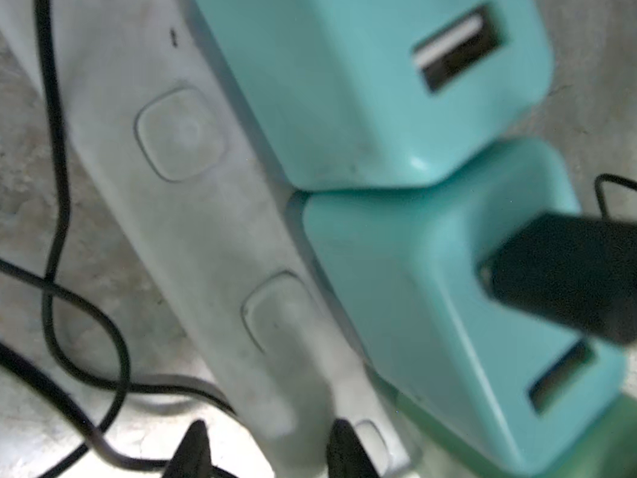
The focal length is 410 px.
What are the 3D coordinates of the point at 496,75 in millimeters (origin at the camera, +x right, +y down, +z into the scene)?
(21, -19, 51)

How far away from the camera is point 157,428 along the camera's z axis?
0.11 meters

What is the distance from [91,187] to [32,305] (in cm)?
3.1

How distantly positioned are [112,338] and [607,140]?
0.633 feet

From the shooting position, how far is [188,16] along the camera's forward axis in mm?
69

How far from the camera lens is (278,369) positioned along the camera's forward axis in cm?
8.9

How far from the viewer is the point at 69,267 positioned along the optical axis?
0.10 m

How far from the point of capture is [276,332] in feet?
0.28

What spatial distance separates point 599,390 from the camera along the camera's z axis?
0.07m

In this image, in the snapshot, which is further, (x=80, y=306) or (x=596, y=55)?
(x=596, y=55)

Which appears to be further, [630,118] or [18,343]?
[630,118]

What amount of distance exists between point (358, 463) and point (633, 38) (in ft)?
0.62

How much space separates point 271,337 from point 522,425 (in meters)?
0.04

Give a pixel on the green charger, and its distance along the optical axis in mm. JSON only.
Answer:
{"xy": [575, 475], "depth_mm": 68}

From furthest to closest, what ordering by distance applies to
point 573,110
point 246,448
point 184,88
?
point 573,110
point 246,448
point 184,88

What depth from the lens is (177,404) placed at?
0.12m

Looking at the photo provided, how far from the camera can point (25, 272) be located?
0.302ft

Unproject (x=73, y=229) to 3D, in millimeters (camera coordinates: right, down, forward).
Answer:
(-62, -2, 96)
